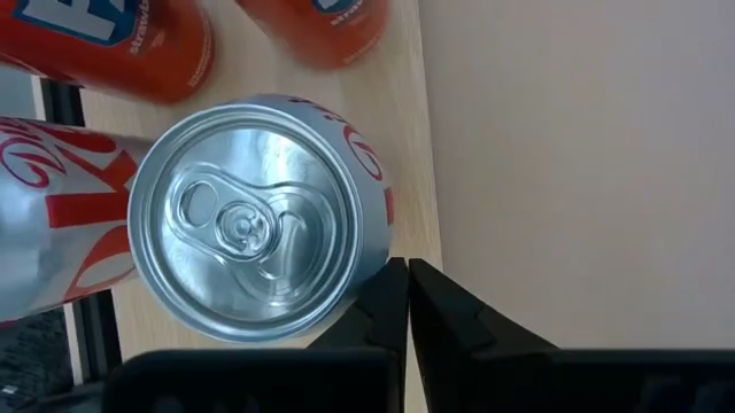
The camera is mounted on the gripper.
1. Is the surface at (x=457, y=107) out past 10 centimetres from the camera?
Yes.
2. Is the surface at (x=572, y=181) out past 20 centimetres from the camera?
Yes.
3. Is the surface at (x=83, y=325) out past 10 centimetres from the camera?
Yes.
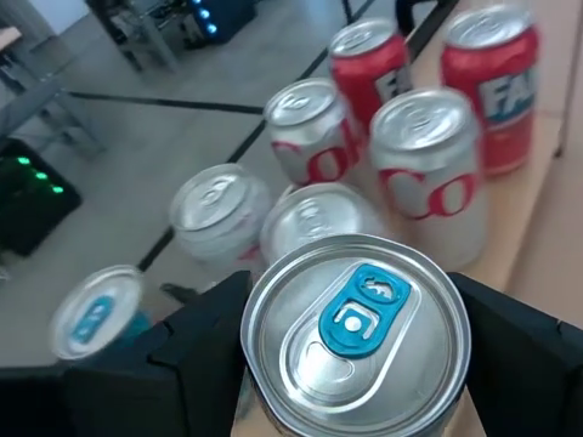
4. Is the surface at (x=402, y=45) out past 10 centimetres from the camera?
Yes.
5. Is the surface at (x=307, y=404) out past 5 centimetres from the camera?
Yes.
6. Is the surface at (x=64, y=147) out past 610 centimetres from the camera?
No.
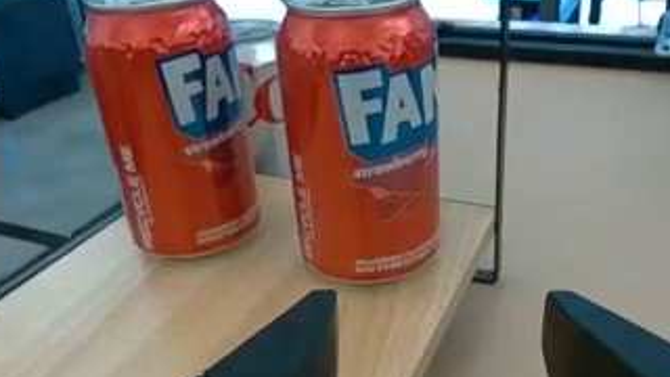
7. Is the surface at (x=101, y=26) out past 10 centimetres from the camera?
Yes.
8. Is the surface at (x=45, y=135) out past 600 centimetres from the camera?
No.
9. Is the surface at (x=581, y=208) out past 21 centimetres from the camera?
Yes.
